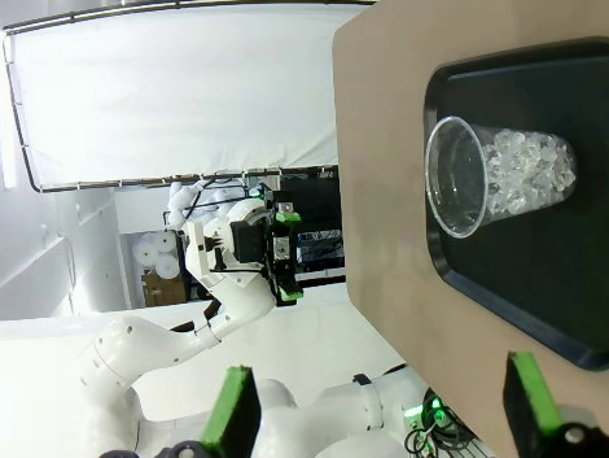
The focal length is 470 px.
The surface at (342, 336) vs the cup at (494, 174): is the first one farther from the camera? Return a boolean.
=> True
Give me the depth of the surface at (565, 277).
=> The depth is 36 centimetres.
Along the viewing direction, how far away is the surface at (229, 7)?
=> Depth: 226 centimetres.
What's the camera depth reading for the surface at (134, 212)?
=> Roughly 574 centimetres from the viewpoint.
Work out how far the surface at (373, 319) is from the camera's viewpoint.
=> About 88 centimetres.
